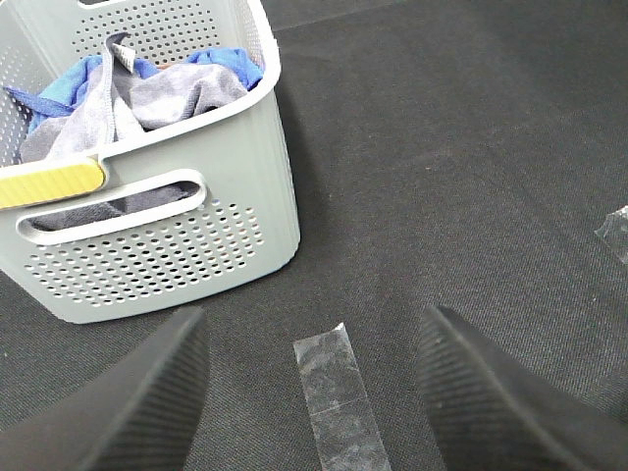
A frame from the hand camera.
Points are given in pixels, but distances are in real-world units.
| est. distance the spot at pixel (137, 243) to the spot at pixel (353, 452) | 21 cm |
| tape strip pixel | (334, 393) |
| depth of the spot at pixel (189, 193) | 34 cm |
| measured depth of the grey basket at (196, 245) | 37 cm |
